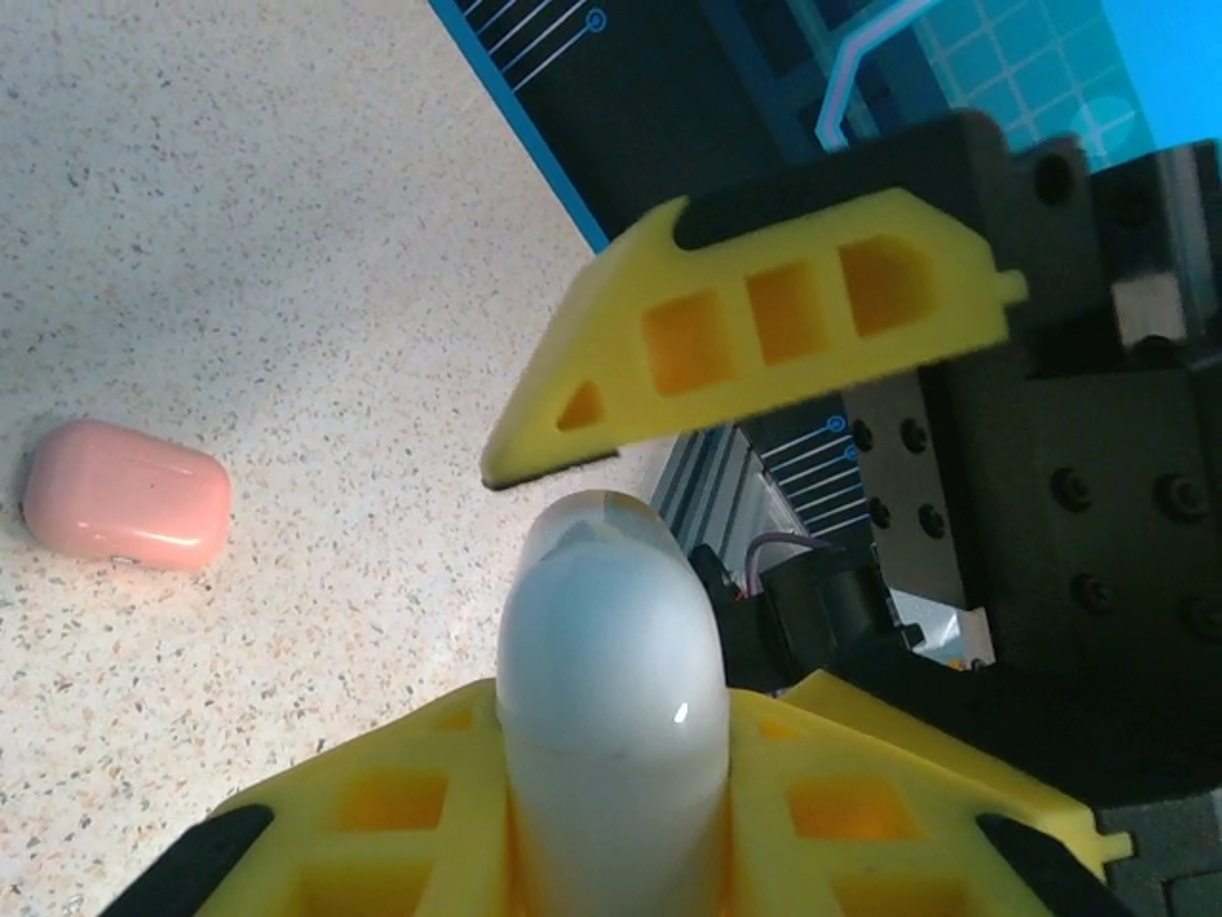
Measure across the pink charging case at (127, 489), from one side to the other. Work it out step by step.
Physical size ≈ 4.3 cm
Opposite edges: (118, 557), (136, 430)
Size in the image = √((136 − 118)² + (557 − 430)²) = 128 px
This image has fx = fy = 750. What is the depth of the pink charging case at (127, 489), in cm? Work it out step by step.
Depth = focal length × physical size / size in the image = 750 × 4.3 / 128 = 25.2 cm
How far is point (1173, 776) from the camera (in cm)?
9.3
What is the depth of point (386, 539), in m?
0.343
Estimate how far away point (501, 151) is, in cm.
58.7
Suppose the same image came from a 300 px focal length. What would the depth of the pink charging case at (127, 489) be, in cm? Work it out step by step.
Depth = focal length × physical size / size in the image = 300 × 4.3 / 128 = 10.1 cm
